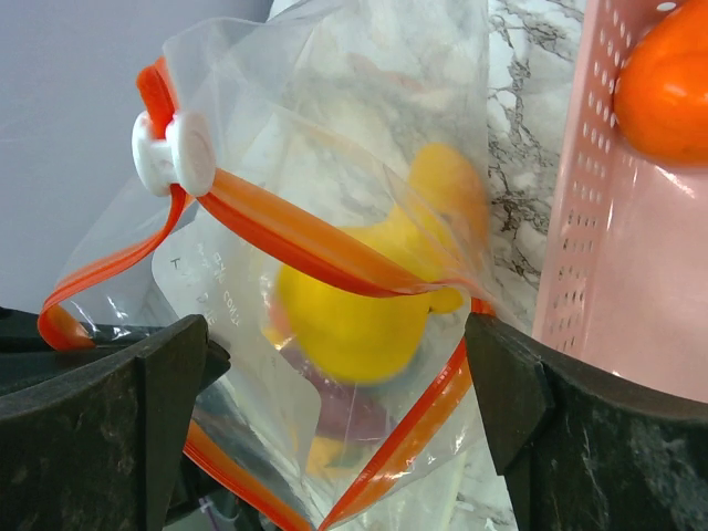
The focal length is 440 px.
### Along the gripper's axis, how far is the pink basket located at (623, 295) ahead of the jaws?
74mm

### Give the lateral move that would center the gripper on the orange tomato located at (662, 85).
156mm right

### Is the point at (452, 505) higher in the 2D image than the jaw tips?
No

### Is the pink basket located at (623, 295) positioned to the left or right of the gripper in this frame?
Right

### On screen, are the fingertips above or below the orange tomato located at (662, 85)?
Below

